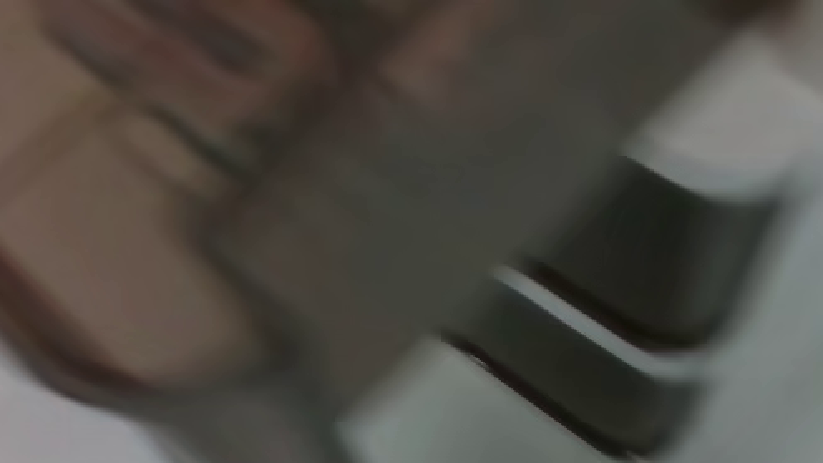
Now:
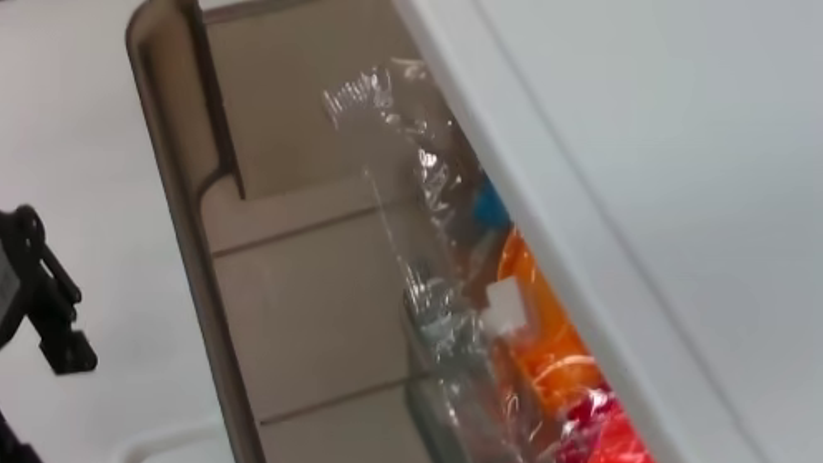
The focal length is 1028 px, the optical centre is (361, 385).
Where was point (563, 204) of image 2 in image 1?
out of view
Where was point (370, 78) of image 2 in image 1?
out of view
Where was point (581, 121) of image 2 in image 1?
out of view
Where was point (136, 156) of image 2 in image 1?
out of view
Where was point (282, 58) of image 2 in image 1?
out of view
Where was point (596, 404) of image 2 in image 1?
out of view
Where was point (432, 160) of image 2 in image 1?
out of view
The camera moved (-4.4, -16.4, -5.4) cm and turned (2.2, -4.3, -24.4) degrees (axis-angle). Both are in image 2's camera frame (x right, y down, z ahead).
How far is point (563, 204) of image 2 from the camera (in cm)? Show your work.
Same point in image 1: out of view, so can't triangulate
Estimated depth ≈ 22.3 cm
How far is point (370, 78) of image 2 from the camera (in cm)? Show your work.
Same point in image 1: out of view, so can't triangulate
Estimated depth ≈ 30.7 cm
